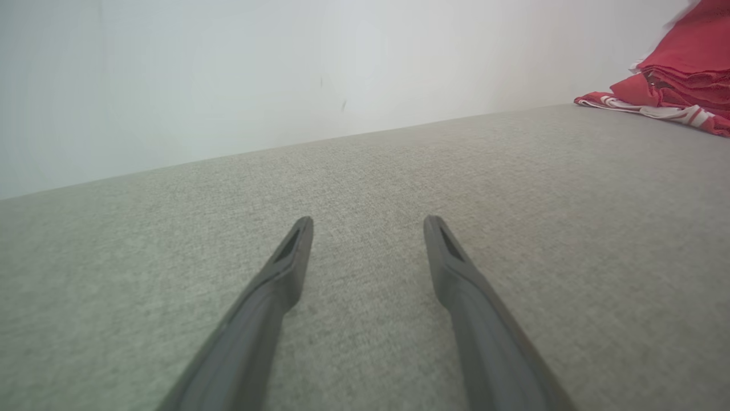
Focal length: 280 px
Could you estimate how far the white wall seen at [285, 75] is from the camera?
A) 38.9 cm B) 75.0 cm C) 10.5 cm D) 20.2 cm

A

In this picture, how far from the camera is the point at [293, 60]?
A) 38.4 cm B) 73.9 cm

A

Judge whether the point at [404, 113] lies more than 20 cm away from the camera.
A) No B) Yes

B

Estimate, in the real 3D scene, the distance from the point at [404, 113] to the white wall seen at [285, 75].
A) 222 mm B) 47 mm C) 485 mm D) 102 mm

A

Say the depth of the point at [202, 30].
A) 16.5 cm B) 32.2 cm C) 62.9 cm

B

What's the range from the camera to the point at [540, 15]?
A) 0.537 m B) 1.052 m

A

